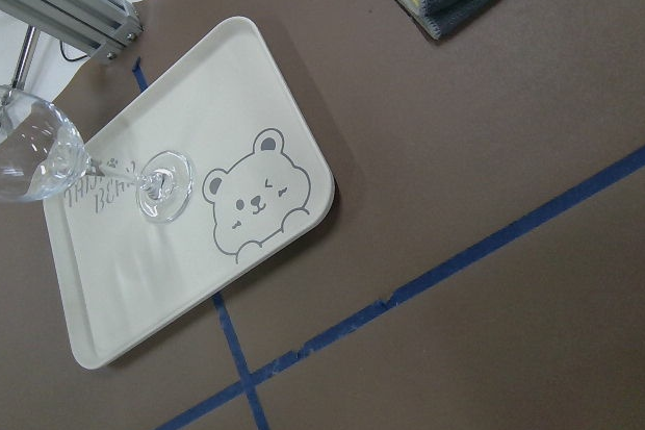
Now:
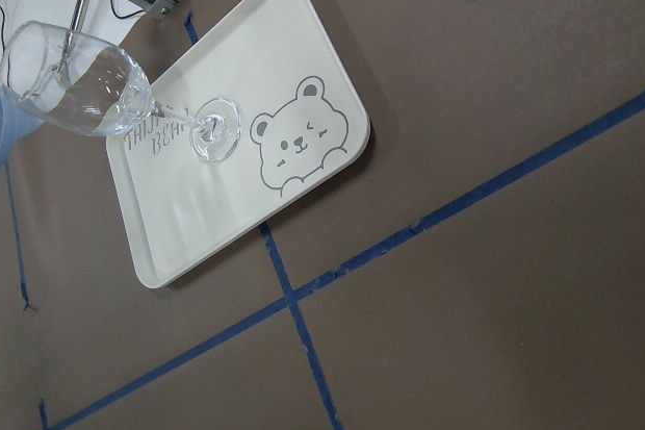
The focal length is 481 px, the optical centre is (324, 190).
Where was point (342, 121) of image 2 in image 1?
[304, 178]
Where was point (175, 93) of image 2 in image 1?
[120, 145]
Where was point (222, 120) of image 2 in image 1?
[171, 175]
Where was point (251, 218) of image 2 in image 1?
[203, 287]
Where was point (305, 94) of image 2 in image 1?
[263, 148]
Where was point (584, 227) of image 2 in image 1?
[577, 304]
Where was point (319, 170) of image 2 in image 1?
[279, 233]
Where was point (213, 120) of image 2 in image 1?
[162, 176]
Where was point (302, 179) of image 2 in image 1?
[260, 243]
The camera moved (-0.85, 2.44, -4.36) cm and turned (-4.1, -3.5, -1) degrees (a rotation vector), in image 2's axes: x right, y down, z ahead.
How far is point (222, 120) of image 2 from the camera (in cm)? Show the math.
Same point in image 1: (171, 175)
Lens distortion: small
Corrected for the turn = (171, 175) rotated by (4.1, 3.5, 1) degrees = (203, 139)
Shift in x = 203 - 222 = -19 px
Pixels from centre = 203 - 324 = -121 px
Depth = (focal length * move right - pixels from centre * move ahead) / shift = (481 * (-0.85) - (-121) * (-4.36)) / (-19) = (-408.85 - 527.56) / (-19) = -936.41 / (-19) = 49.3 cm
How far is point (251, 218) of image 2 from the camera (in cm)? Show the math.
Same point in image 1: (203, 287)
Lens distortion: small
Corrected for the turn = (203, 287) rotated by (4.1, 3.5, 1) degrees = (234, 249)
Shift in y = 249 - 218 = 31 px
Pixels from centre = 249 - 190 = 59 px
Depth = (focal length * move down - pixels from centre * move ahead) / shift = (481 * 2.44 - 59 * (-4.36)) / 31 = (1173.64 - (-257.24)) / 31 = 1430.88 / 31 = 46.2 cm
